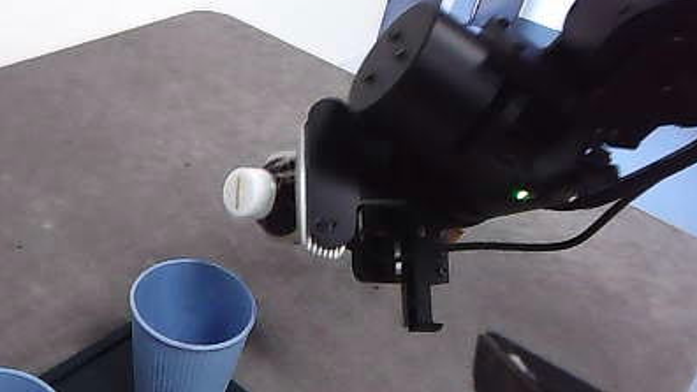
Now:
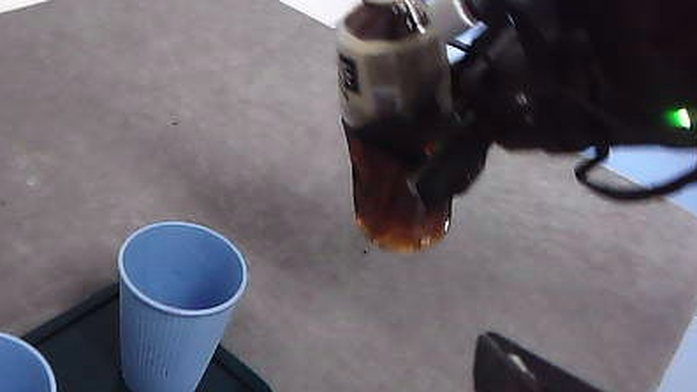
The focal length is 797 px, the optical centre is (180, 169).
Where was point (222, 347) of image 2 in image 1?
[235, 382]
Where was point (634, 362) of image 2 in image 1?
[652, 391]
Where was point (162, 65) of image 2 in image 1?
[174, 109]
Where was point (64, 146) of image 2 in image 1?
[78, 190]
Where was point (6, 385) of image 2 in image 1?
out of view
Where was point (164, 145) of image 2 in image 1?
[176, 186]
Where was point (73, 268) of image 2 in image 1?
[88, 308]
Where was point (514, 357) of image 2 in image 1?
on the gripper
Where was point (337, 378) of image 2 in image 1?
out of view
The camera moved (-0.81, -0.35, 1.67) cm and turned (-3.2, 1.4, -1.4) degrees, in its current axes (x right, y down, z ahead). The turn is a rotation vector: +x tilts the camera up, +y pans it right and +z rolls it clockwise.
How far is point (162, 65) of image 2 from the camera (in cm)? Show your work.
In image 1: (174, 109)
Lens distortion: small
Corrected for the turn = (174, 109) rotated by (3.2, -1.4, 1.4) degrees = (156, 64)
Shift in x = 156 - 162 = -6 px, too small to triangulate
Depth: about 95.8 cm
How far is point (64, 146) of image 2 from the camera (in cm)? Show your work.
In image 1: (78, 190)
Lens distortion: small
Corrected for the turn = (78, 190) rotated by (3.2, -1.4, 1.4) degrees = (58, 143)
Shift in x = 58 - 64 = -6 px, too small to triangulate
Depth: about 79.4 cm
